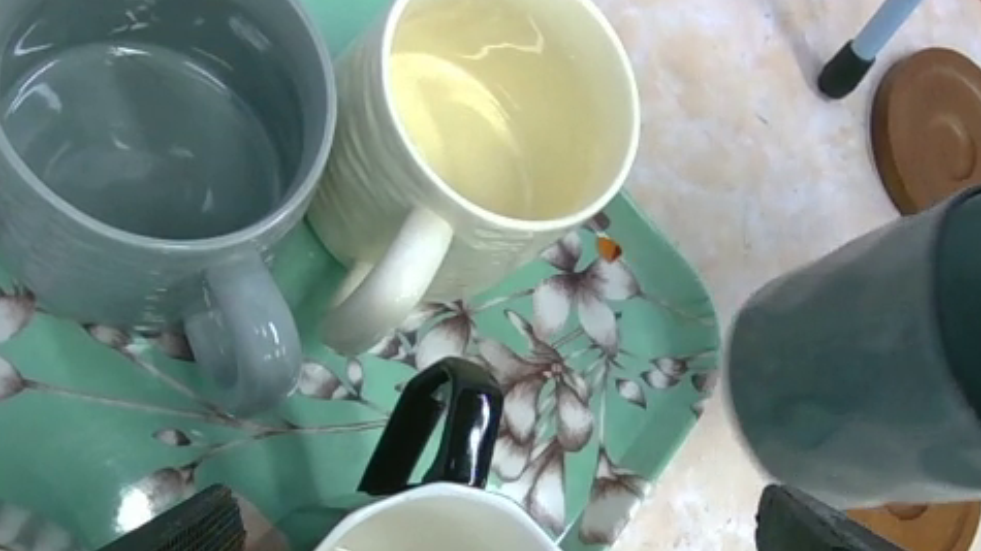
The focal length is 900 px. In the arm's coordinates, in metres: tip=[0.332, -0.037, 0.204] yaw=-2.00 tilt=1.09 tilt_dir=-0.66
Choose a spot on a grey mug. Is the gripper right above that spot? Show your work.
Grey mug: at (151, 93)
Going straight down, the gripper lands at: (290, 530)
Error right in the picture ≈ -0.055 m
Error up in the picture ≈ 0.146 m
Picture right, in the arm's axes = (cos(yaw), sin(yaw)) = (cos(-2.00), sin(-2.00)) = (-0.416, -0.909)
Picture up, in the arm's axes = (-sin(yaw), cos(yaw)) = (0.909, -0.416)
Move = error right · picture right + error up · picture up = -0.055 · (-0.416, -0.909) + 0.146 · (0.909, -0.416) = (0.156, -0.011) m
New position = tip + move = (0.332, -0.037) + (0.156, -0.011) = (0.488, -0.048) m
Length of the move = √(0.156² + (-0.011)²) = 0.156 m
Lined up (within 0.02 m)? 0.156 ≥ 0.02, so no
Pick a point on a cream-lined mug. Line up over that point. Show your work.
Cream-lined mug: at (486, 83)
Going straight down, the gripper lands at: (290, 530)
Error right in the picture ≈ 0.065 m
Error up in the picture ≈ 0.173 m
Picture right, in the arm's axes = (cos(yaw), sin(yaw)) = (cos(-2.00), sin(-2.00)) = (-0.416, -0.909)
Picture up, in the arm's axes = (-sin(yaw), cos(yaw)) = (0.909, -0.416)
Move = error right · picture right + error up · picture up = 0.065 · (-0.416, -0.909) + 0.173 · (0.909, -0.416) = (0.130, -0.131) m
New position = tip + move = (0.332, -0.037) + (0.130, -0.131) = (0.462, -0.168) m
Length of the move = √(0.130² + (-0.131)²) = 0.185 m
Lined up to begin with (within 0.02 m)? 0.185 ≥ 0.02, so no
